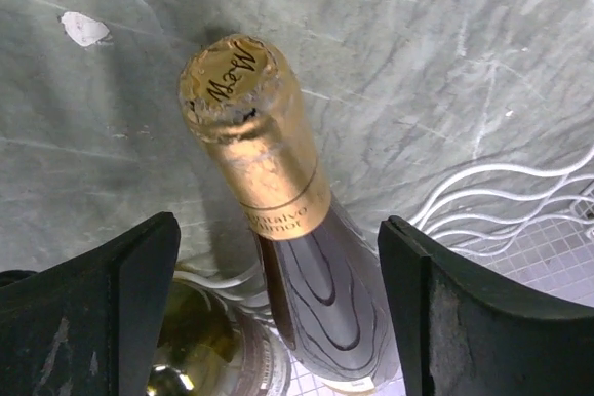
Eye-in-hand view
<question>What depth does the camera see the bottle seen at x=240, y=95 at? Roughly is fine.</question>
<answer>98 mm.</answer>
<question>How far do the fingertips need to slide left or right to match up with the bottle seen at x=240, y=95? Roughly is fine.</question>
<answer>6 mm to the left.</answer>
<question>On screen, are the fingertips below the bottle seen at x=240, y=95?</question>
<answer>Yes.</answer>
